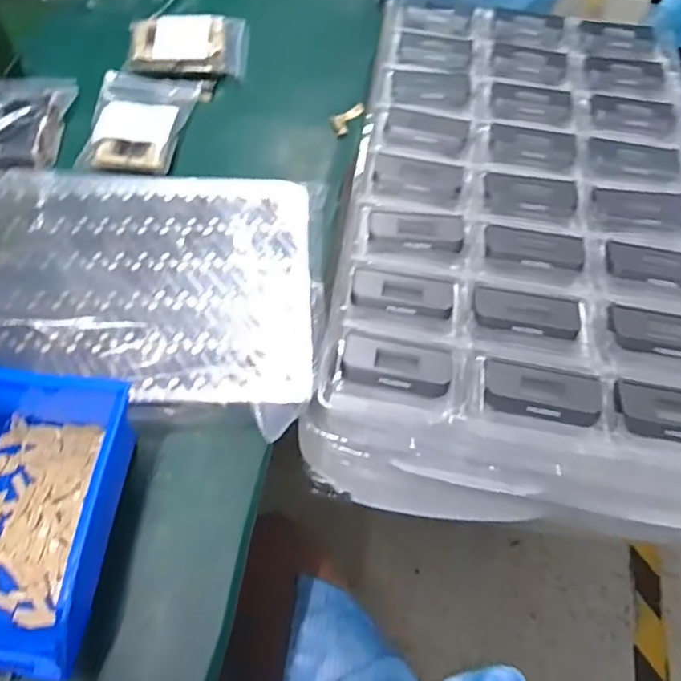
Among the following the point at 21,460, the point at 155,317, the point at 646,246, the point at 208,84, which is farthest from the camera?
the point at 208,84

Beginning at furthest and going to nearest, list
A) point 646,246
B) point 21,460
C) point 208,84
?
point 208,84, point 646,246, point 21,460

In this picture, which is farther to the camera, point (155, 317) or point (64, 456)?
point (155, 317)

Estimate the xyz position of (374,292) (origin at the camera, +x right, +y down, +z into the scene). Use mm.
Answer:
(25, -37, 452)

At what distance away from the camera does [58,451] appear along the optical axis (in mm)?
379

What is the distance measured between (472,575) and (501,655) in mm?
120

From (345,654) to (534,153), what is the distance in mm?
464

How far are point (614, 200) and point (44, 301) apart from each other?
461 mm

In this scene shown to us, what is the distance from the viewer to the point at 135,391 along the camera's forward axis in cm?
38.7

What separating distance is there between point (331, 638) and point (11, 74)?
0.57 m

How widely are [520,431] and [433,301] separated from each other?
108 millimetres

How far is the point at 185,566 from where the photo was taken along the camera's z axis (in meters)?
0.36

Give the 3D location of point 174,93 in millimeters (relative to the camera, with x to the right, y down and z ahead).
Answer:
(-157, -234, 538)

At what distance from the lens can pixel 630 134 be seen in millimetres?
564

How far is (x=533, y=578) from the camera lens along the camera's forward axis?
1095 mm

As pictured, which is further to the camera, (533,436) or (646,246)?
(646,246)

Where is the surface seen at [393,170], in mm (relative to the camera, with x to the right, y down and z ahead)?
(45, -149, 517)

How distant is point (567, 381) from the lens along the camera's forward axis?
436 millimetres

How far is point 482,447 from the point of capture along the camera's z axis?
41.6 centimetres

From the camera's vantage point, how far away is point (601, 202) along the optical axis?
0.52 m

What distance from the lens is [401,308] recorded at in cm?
44.9

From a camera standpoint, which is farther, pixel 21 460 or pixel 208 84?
pixel 208 84

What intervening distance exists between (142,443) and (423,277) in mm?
236
